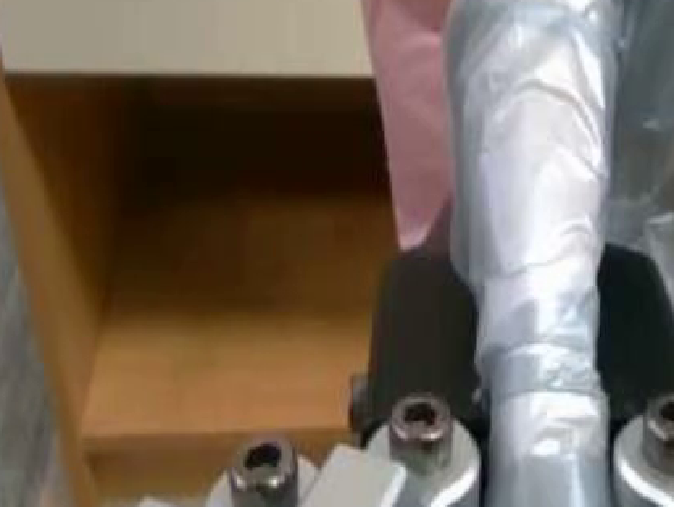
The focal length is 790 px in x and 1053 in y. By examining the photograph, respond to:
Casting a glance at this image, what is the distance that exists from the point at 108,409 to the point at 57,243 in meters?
0.104

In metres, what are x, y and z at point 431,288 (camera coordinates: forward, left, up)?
(0.123, -0.015, -0.004)

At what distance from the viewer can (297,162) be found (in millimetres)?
712

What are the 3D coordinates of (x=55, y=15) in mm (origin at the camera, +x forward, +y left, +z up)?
(379, 129, 83)

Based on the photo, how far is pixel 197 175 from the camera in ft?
2.284

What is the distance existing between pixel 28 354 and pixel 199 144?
0.191 meters

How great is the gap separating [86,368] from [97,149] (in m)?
0.113

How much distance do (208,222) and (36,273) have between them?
21.0 cm

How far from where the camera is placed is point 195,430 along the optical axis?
1.761ft

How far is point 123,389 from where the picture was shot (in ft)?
1.820

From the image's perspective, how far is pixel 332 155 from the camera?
0.721 metres

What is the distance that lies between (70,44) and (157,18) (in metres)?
0.043

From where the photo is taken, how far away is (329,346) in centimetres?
58.4

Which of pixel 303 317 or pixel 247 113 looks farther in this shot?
pixel 247 113

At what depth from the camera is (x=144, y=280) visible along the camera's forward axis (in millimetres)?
616

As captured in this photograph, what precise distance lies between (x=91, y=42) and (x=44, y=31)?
0.021m

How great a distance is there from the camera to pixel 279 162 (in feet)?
2.332

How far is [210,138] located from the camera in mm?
729

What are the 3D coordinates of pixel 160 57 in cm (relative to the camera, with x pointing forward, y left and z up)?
(39.3, 8.5, 7.2)
